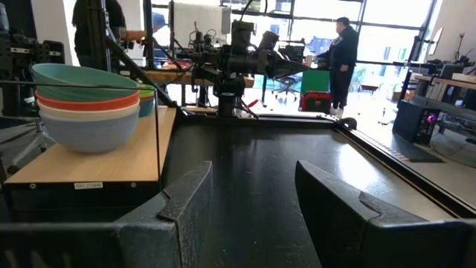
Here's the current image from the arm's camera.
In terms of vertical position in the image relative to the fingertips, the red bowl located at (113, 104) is further up.
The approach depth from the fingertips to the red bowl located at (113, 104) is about 28 cm.
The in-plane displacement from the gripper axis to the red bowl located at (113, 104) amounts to 21 cm to the left and 4 cm down.
